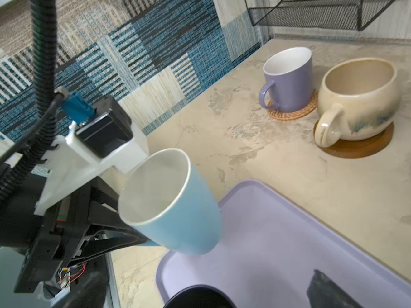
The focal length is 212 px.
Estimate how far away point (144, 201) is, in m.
0.244
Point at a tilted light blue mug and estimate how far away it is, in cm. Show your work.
Pixel: (180, 209)
Endpoints: (137, 231), (207, 184)
Span in the image = sqrt((207 - 137)^2 + (231 - 184)^2) = 84 px
True span: about 7.5 cm
Depth = focal length * true span / span in the image = 212 * 7.5 / 84 = 18.9 cm
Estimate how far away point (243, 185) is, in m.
0.370
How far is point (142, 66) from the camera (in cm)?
62.5
